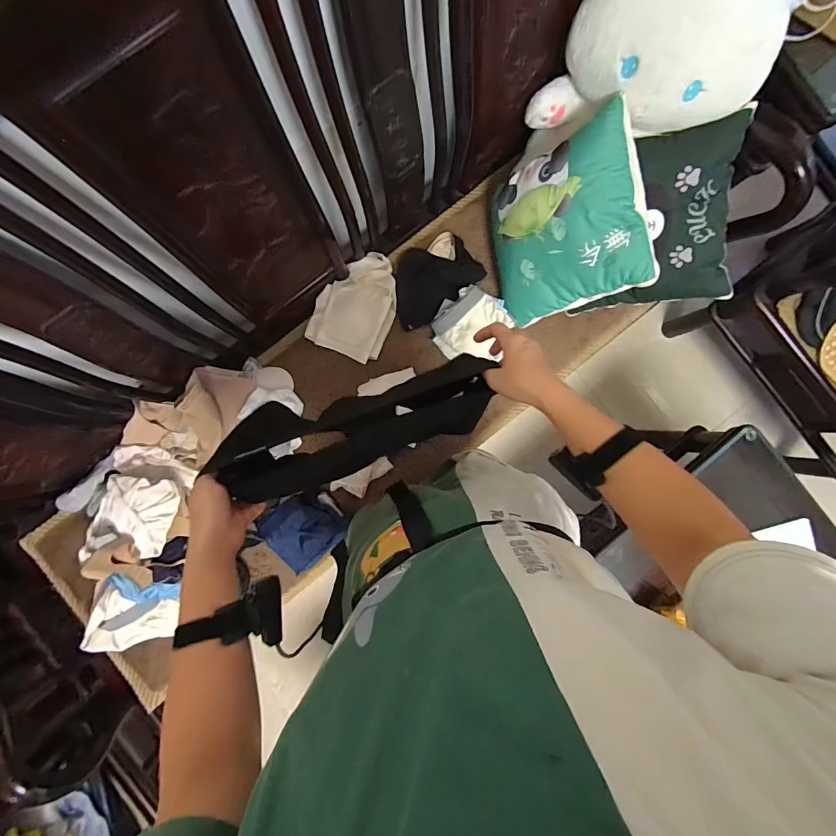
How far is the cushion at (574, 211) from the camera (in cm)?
83.3
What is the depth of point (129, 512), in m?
0.79
